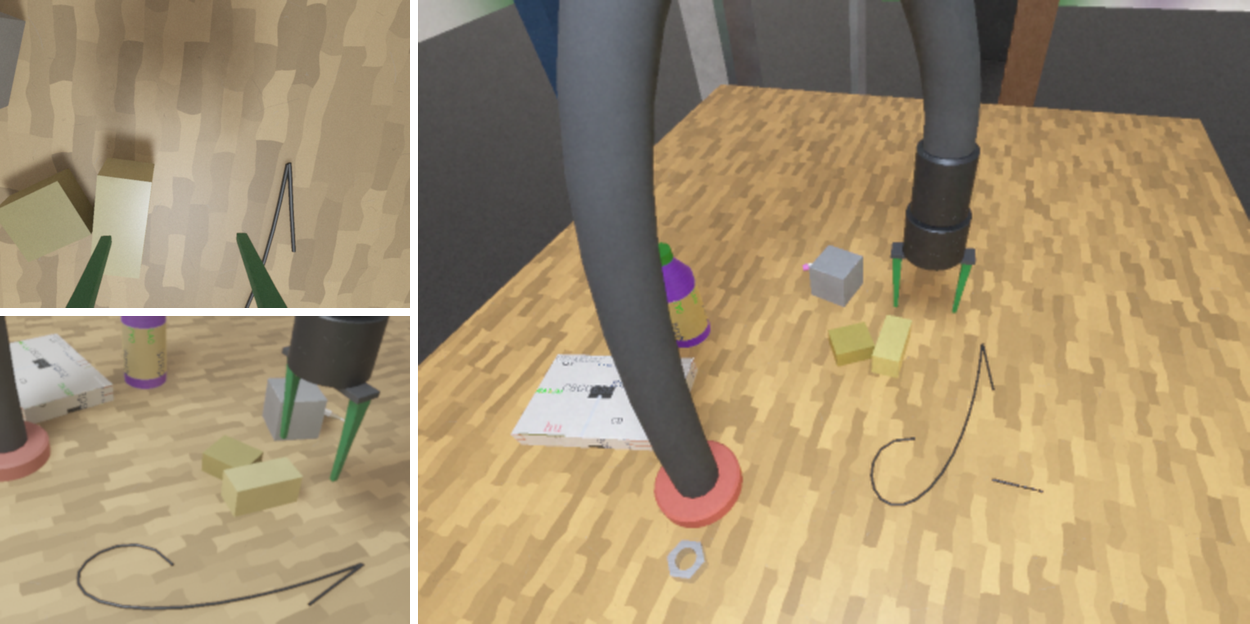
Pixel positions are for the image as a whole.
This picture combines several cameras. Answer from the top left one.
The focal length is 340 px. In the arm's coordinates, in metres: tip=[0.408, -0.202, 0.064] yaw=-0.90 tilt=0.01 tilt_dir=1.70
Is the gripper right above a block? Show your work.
Block: at (123, 213)
Spot straight below the gripper: (174, 183)
Offset right in the picture ≈ -0.032 m
Offset up in the picture ≈ -0.005 m
Picture right, in the arm's axes = (cos(yaw), sin(yaw)) = (cos(-0.90), sin(-0.90)) = (0.622, -0.783)
Picture up, in the arm's axes = (-sin(yaw), cos(yaw)) = (0.783, 0.622)
Move = offset right × picture right + offset up × picture up = -0.032 × (0.622, -0.783) + (-0.005) × (0.783, 0.622) = (-0.024, 0.022) m
Goal = tip + move = (0.408, -0.202) + (-0.024, 0.022) = (0.384, -0.180) m
Length of the move = √((-0.024)² + 0.022²) = 0.033 m
Lined up (within 0.02 m)? 0.033 ≥ 0.02, so no
